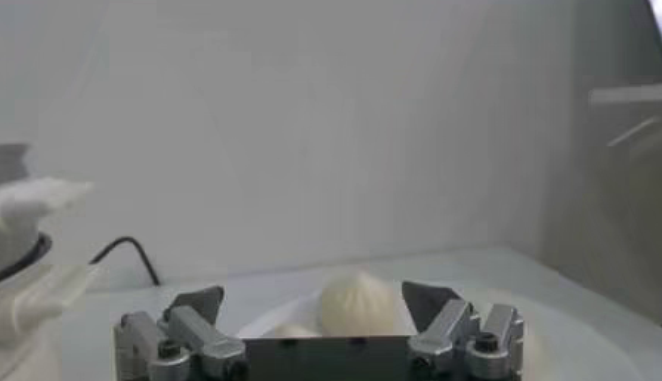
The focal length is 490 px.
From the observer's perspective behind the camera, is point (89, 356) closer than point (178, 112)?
Yes

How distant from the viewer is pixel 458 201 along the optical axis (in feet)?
2.471

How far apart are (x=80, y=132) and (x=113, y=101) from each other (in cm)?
6.0

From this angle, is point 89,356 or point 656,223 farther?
point 656,223

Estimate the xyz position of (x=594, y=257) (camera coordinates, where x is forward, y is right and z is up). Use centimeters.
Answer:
(81.1, 42.4, -10.8)

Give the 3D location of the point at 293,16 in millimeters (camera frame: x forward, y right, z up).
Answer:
(660, -52, 235)

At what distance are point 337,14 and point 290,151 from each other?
0.655 ft

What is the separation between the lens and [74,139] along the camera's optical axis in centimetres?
62.9

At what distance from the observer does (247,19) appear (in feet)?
2.123

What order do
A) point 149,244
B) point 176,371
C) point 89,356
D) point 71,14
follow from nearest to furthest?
point 176,371 < point 89,356 < point 71,14 < point 149,244

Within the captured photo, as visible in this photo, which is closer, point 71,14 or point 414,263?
point 71,14

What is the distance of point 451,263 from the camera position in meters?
0.700

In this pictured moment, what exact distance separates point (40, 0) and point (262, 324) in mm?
483

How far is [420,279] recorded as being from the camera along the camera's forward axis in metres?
0.645

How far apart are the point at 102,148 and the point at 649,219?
84.6 centimetres

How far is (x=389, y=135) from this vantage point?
716 millimetres

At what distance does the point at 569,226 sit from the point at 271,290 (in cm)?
48.7

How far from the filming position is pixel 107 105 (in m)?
0.629

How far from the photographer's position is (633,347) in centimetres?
44.1

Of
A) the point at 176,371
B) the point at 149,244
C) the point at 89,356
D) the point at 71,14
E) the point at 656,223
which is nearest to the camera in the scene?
the point at 176,371

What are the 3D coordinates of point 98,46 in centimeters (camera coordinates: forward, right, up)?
(61.2, -30.0, 18.6)

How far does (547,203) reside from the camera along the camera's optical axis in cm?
78.1

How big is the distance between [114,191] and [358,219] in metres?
0.346
